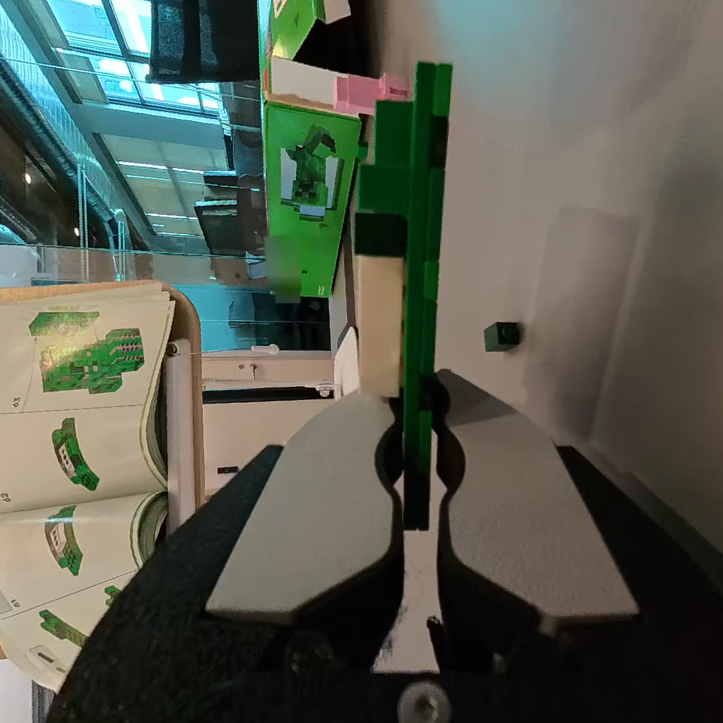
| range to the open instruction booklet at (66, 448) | 416 mm |
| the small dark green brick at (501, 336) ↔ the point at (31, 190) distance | 6067 mm |
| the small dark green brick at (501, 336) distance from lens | 144 mm |
